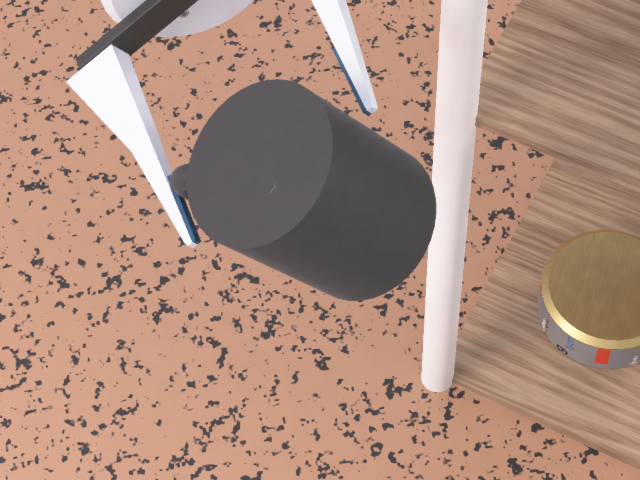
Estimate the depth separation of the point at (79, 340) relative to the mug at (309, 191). 17.2 inches behind.
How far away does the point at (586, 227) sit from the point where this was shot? Roughly 41.7 inches.
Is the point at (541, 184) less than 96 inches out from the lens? Yes
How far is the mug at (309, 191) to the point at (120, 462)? Straight line: 17.2 inches.
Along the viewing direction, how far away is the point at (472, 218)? Depth: 42.3 inches.
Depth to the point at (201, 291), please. Somewhere near 41.4 inches.
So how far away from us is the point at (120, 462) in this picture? 39.0 inches, roughly.
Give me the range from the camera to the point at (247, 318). The camera is 40.9 inches from the point at (247, 318).
